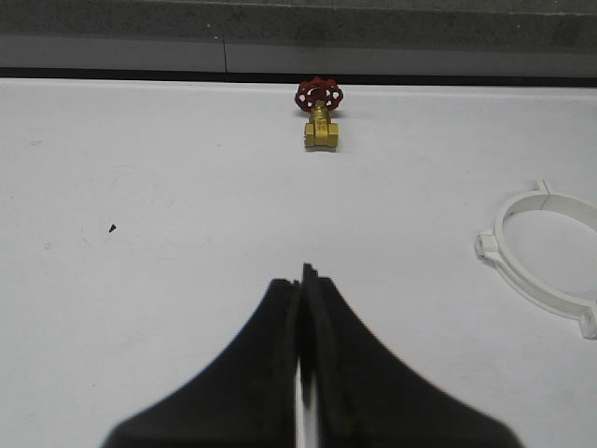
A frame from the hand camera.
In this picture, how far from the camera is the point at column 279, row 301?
10.8 cm
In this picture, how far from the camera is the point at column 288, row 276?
37.4 cm
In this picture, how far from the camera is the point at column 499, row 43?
52.3 cm
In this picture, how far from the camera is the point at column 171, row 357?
32.5 cm
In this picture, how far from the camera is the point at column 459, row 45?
52.4 cm
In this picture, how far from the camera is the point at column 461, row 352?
33.6 cm
